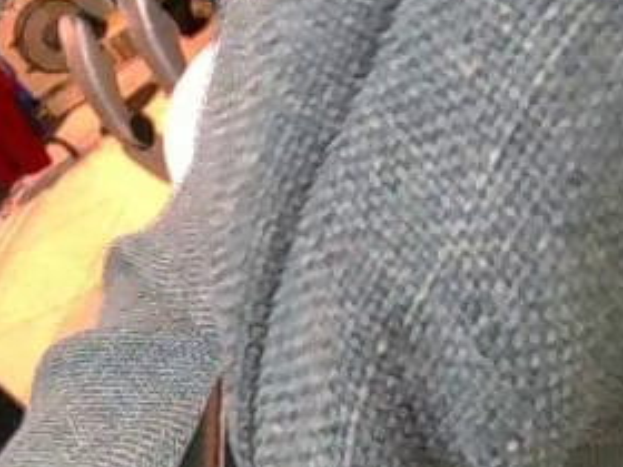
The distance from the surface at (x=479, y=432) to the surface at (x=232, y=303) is 19 millimetres.
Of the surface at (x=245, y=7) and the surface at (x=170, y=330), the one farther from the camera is the surface at (x=170, y=330).
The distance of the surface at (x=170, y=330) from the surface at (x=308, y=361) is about 63 millimetres.
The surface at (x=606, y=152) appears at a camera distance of 59 millimetres.
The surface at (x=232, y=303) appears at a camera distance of 65 millimetres.
